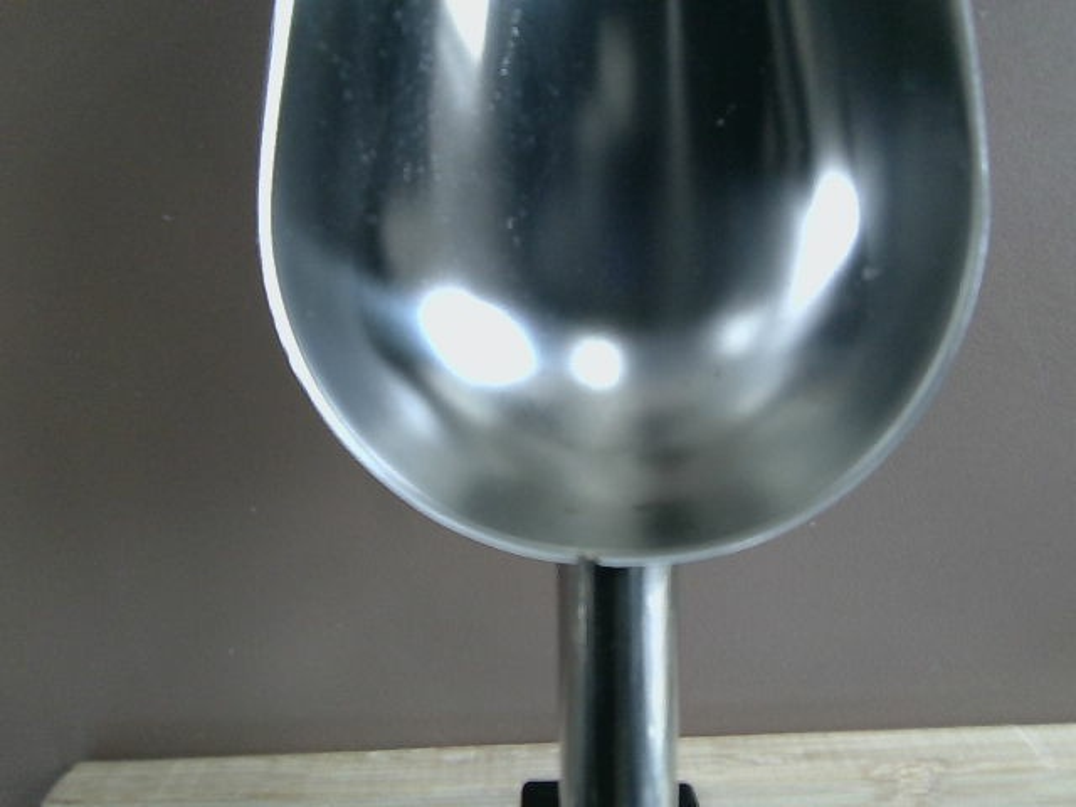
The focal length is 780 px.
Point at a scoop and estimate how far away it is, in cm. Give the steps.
Position in the image: (622, 269)
Endpoints: (315, 403), (925, 403)
Span in the image = 925 - 315 = 610 px
Physical span ~ 9.8 cm
Depth = focal length * physical span / span in the image = 780 * 9.8 / 610 = 12.5 cm
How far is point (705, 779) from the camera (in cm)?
20.6
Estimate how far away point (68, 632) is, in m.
0.217
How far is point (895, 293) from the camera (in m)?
0.130
